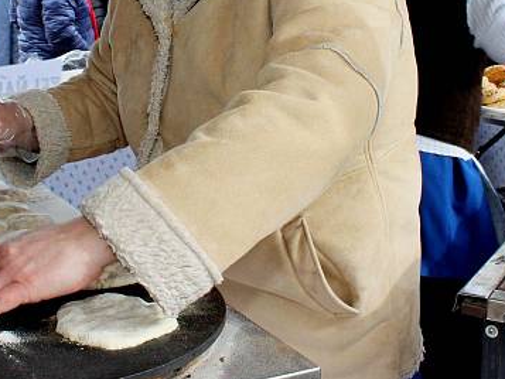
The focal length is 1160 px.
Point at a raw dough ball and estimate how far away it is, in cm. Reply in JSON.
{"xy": [113, 321], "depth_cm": 116.3}
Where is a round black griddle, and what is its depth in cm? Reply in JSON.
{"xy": [6, 345], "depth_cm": 113.9}
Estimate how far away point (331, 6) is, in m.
1.299
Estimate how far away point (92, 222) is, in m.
1.118
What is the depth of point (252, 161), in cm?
115.5
